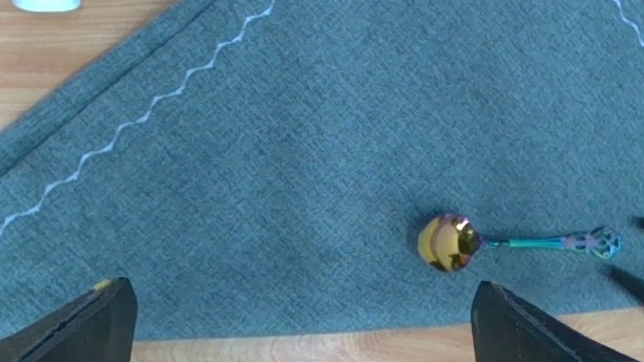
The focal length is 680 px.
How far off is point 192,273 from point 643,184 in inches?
12.32

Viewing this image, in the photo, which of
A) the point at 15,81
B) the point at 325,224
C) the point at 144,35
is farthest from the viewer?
the point at 325,224

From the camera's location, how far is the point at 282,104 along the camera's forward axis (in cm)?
36.8

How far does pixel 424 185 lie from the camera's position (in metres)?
0.400

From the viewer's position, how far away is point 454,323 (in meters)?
0.402

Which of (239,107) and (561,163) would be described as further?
(561,163)

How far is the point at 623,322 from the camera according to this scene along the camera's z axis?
17.98 inches

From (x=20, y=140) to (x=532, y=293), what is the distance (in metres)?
0.305

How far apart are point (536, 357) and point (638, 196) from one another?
1.315ft

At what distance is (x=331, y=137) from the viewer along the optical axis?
14.90 inches

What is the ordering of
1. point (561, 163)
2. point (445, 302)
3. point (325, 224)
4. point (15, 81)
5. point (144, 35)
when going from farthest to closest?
point (561, 163), point (445, 302), point (325, 224), point (144, 35), point (15, 81)

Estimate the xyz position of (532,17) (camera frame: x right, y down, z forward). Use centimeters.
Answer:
(13.2, -10.3, 43.7)

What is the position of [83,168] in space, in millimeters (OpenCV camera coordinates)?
(-116, -6, 327)

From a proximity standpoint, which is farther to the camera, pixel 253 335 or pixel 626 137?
pixel 626 137

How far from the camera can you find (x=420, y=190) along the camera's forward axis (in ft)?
1.308

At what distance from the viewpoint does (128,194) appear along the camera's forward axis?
33.4 centimetres

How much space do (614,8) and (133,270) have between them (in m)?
0.351

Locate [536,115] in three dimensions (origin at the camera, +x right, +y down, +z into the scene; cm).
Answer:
(13.4, -4.1, 43.4)

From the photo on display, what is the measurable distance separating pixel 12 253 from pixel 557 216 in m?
0.319

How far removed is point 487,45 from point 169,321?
24.9 cm

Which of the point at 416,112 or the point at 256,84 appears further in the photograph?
the point at 416,112

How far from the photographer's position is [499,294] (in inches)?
5.32

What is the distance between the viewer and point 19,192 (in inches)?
12.33
